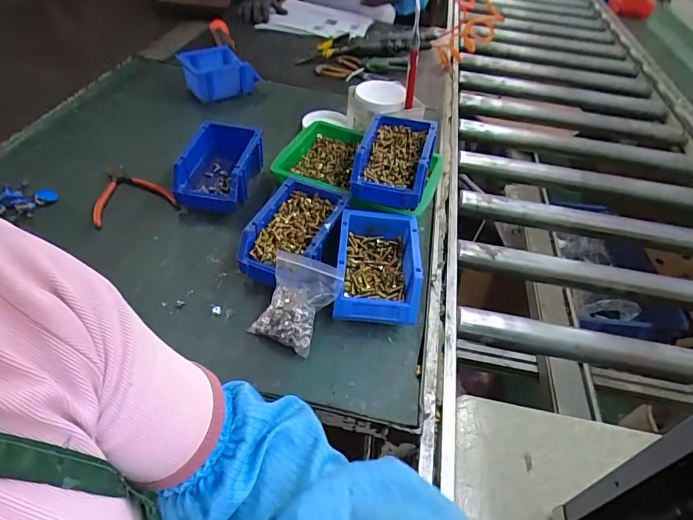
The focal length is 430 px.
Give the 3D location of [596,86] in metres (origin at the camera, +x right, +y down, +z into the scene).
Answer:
(0.772, -0.537, 1.341)

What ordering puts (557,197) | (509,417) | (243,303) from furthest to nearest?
(557,197), (243,303), (509,417)

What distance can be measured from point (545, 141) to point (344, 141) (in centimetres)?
58.7

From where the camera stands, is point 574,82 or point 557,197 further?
point 574,82

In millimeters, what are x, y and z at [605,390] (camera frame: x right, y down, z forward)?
(541, 272, 907)

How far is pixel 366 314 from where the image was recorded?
0.547 m

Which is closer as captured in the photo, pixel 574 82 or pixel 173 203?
pixel 173 203

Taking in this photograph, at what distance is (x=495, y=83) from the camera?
4.100 ft

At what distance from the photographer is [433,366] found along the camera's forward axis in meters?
0.558

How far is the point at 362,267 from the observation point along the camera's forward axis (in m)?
0.591

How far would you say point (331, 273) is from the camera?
20.91 inches

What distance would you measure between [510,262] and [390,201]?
0.885 feet

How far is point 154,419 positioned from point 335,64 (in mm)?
1014

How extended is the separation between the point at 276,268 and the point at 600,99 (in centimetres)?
113.4

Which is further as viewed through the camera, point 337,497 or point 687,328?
point 687,328

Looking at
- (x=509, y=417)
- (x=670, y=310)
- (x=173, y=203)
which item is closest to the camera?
(x=509, y=417)

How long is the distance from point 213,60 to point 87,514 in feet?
2.907

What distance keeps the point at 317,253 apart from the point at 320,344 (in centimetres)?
11.4

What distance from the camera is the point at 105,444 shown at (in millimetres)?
222

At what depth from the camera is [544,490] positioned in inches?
18.34

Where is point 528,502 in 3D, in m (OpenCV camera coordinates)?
(0.191, 0.256, 0.457)

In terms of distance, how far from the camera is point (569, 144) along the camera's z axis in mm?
1069

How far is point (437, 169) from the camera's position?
727mm
